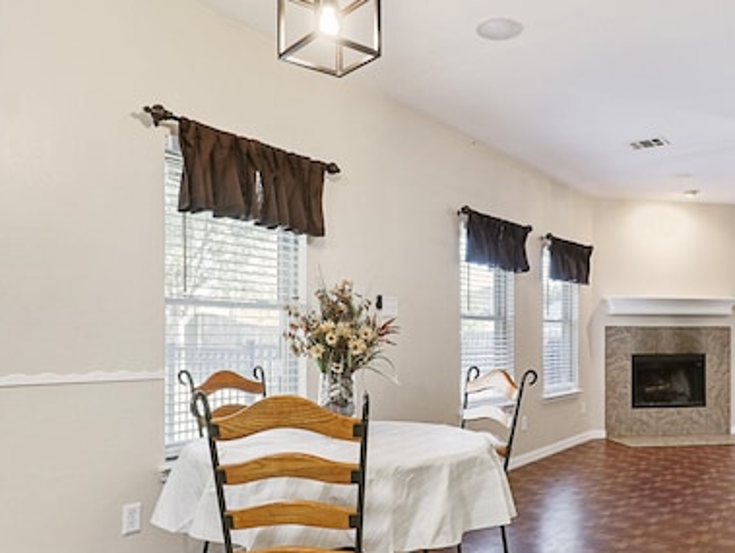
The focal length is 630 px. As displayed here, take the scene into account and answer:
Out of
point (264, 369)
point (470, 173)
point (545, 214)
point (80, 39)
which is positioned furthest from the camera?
point (545, 214)

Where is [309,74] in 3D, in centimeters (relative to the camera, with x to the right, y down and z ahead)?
(-31, -113, 378)

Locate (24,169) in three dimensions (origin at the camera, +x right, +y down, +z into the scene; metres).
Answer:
(-1.29, -0.39, 2.61)

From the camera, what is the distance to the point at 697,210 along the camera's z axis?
7.24 metres

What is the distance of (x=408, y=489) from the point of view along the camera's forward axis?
2.01m

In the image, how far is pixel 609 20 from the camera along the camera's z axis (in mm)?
3182

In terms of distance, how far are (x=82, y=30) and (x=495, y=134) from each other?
10.1ft

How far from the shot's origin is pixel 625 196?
7.03 meters

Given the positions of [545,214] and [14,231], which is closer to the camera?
[14,231]

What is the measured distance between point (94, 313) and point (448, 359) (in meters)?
2.61

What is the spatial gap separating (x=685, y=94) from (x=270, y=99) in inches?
103

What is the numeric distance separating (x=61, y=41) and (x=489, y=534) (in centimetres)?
324

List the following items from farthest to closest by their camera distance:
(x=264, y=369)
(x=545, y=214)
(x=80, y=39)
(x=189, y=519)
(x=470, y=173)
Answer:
(x=545, y=214), (x=470, y=173), (x=264, y=369), (x=80, y=39), (x=189, y=519)

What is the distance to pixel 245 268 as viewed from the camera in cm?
342

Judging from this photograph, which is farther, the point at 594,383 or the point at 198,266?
the point at 594,383

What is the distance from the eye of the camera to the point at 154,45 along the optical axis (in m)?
3.05

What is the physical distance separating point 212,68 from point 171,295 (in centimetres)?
112

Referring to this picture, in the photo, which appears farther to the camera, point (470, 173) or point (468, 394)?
point (470, 173)

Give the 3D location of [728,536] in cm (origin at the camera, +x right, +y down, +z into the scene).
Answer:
(213, 153, 341)

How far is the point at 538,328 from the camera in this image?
5870 mm

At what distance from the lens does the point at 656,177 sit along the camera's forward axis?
6113mm

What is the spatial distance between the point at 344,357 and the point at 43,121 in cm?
148

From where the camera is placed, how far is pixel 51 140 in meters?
2.69
